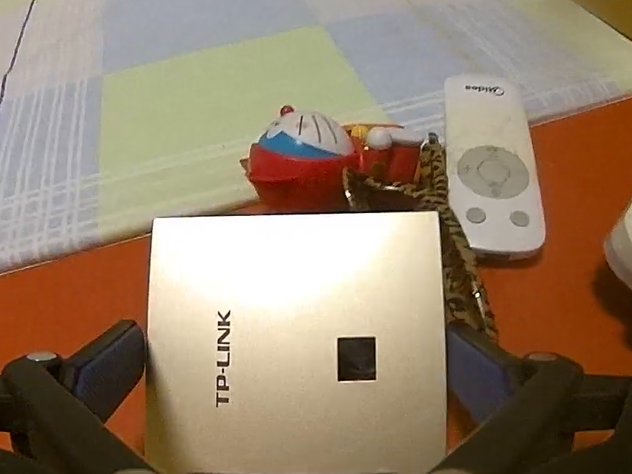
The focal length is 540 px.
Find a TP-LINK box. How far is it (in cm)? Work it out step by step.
Position in the image: (294, 346)
Opposite edges: (148, 349), (445, 349)
Size in the image = 445 - 148 = 297 px
Physical size: about 7.9 cm
Depth = focal length * physical size / size in the image = 540 * 7.9 / 297 = 14.4 cm
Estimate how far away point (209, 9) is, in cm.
37.7
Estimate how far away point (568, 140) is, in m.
0.251
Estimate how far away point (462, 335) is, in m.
0.127
